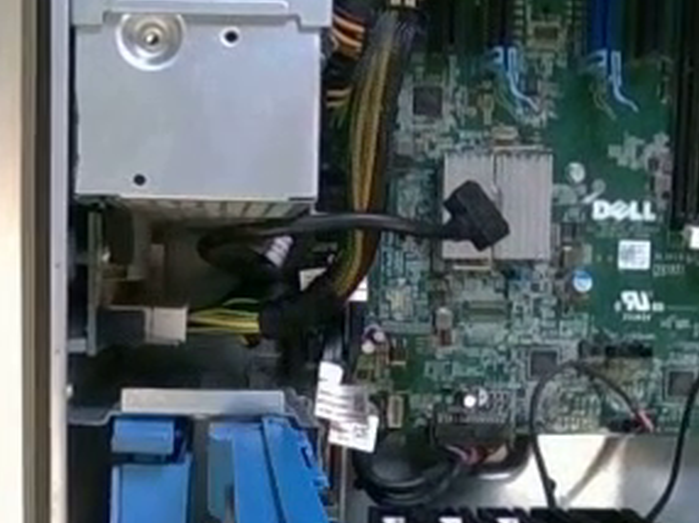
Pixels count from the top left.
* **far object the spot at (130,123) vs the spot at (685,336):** spot at (685,336)
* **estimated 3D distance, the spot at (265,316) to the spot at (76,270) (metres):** 0.083
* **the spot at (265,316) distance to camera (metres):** 0.328
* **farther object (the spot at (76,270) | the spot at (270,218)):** spot at (270,218)
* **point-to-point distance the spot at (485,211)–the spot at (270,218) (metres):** 0.085
